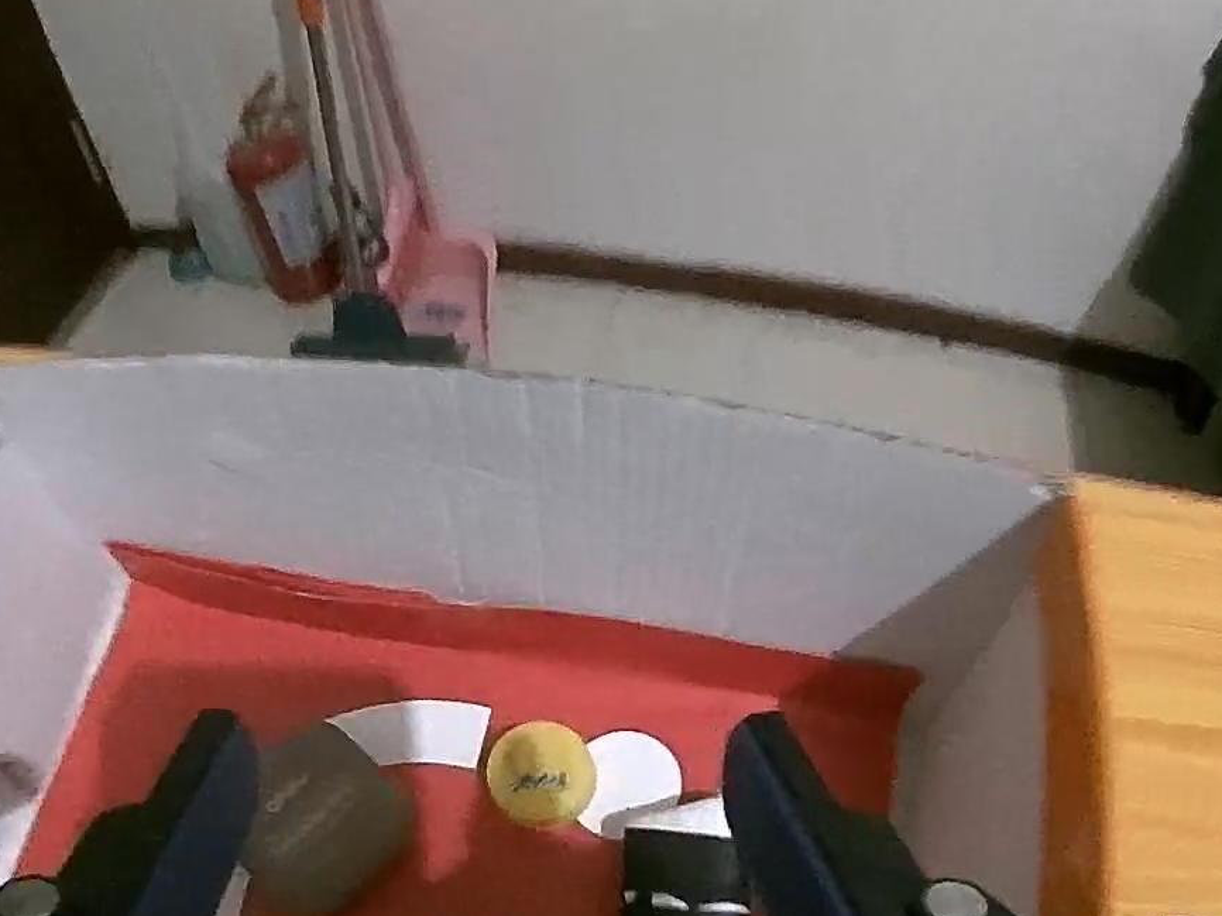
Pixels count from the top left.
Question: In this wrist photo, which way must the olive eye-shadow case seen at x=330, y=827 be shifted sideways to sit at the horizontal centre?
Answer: right

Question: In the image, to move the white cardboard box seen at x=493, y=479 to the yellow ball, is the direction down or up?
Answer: down

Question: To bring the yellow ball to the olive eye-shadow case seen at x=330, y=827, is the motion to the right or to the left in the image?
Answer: left

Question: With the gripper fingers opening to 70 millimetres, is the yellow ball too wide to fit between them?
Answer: Nope

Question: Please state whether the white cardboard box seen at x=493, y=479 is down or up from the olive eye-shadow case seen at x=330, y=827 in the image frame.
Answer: up

